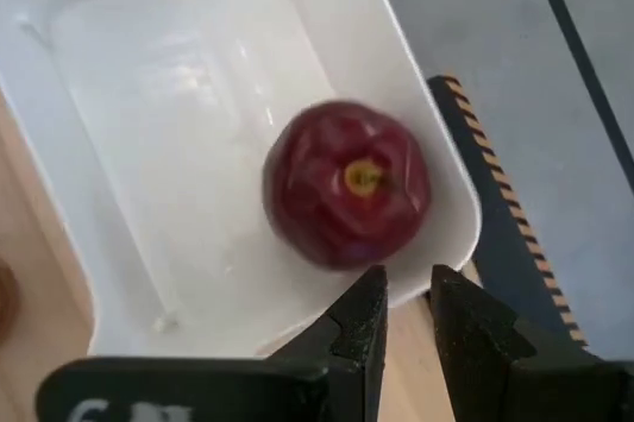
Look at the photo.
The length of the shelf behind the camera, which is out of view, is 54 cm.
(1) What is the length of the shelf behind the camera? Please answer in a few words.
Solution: 54 cm
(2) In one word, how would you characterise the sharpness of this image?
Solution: Blurry
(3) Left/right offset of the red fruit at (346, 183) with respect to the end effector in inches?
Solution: left 0.7 in
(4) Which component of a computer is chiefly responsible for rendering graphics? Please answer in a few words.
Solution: The graphics processing unit
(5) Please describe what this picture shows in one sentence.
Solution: A dark red, apple-like fruit rests in a white tray, with the black jaws of a gripper visible at the bottom of the view.
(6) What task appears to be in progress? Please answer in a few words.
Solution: Picking or placing a fruit
